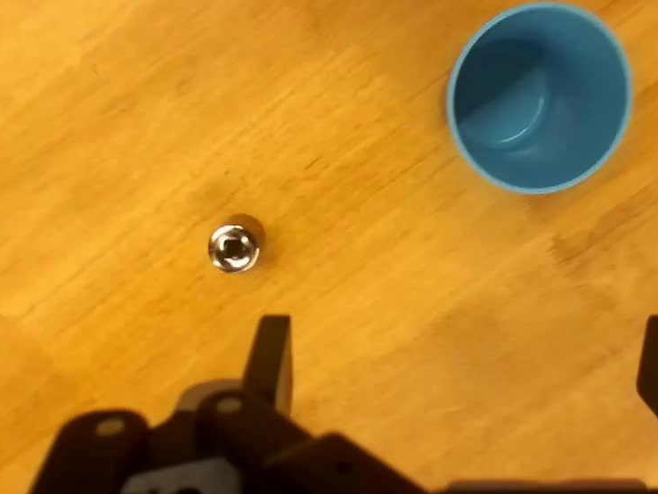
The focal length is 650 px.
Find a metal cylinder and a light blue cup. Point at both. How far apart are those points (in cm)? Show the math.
Metal cylinder: pixel (234, 249), depth ≈ 35.5 cm
Light blue cup: pixel (540, 98), depth ≈ 34.7 cm
Offset in the image plane ≈ 18.2 cm
Depth offset = 35.5 - 34.7 = 0.8 cm
Total distance = √(offset in the image plane² + depth offset²) = √(18.2² + 0.8²) = 18.2 cm
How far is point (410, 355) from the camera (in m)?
0.388
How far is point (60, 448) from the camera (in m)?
0.101
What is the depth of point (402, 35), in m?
0.342
